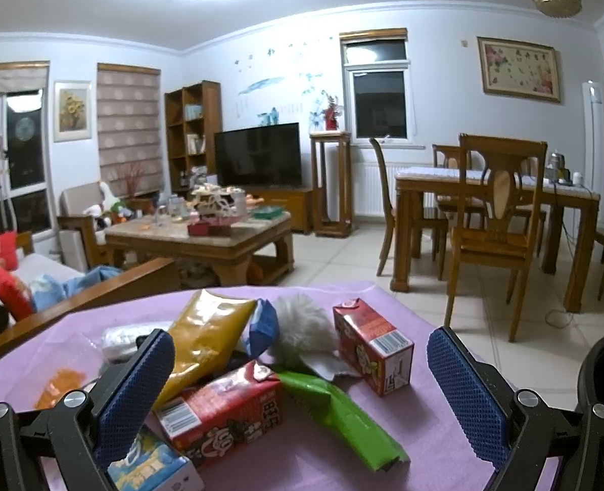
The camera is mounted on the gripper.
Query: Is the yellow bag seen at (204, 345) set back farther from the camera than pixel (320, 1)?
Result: No.
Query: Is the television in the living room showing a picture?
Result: No, the television screen is dark.
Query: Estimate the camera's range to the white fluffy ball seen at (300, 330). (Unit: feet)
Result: 0.8 feet.
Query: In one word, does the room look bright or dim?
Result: Bright
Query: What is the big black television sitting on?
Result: A wooden TV cabinet
